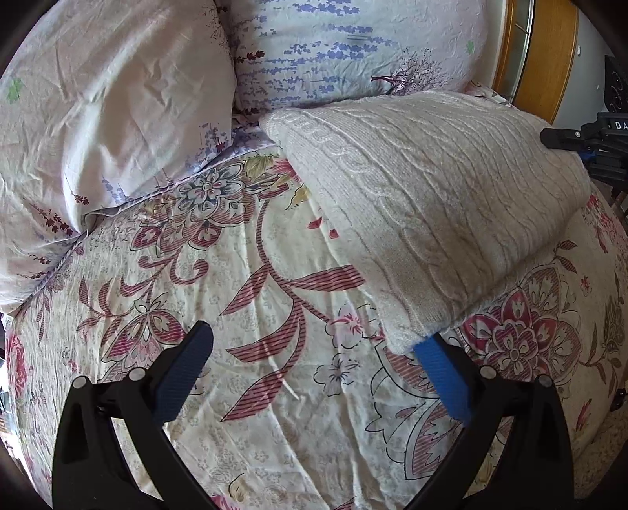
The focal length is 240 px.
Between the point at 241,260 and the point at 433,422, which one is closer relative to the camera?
the point at 433,422

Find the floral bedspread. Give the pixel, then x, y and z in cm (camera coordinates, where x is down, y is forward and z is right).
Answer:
(251, 306), at (3.0, 13.9, -3.7)

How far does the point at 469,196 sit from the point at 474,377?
0.290 feet

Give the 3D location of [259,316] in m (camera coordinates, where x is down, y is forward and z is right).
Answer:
(0.035, 0.135, -0.031)

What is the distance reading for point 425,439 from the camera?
0.088 meters

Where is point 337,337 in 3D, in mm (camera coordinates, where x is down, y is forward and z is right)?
(44, 125, 14)

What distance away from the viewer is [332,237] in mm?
162

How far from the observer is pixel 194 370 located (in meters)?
0.083

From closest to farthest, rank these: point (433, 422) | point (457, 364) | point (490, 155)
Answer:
point (457, 364) → point (433, 422) → point (490, 155)

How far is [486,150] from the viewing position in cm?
11.5

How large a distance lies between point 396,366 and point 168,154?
0.231 m

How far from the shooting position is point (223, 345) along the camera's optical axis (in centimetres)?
12.6

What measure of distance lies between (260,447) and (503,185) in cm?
20.3

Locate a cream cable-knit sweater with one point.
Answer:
(428, 188)

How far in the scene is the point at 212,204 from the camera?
191 mm

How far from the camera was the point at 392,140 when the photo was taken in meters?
0.119

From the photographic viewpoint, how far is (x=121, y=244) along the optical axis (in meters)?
0.175

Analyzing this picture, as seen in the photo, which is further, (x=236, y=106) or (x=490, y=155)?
(x=236, y=106)

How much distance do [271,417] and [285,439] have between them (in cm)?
1.5
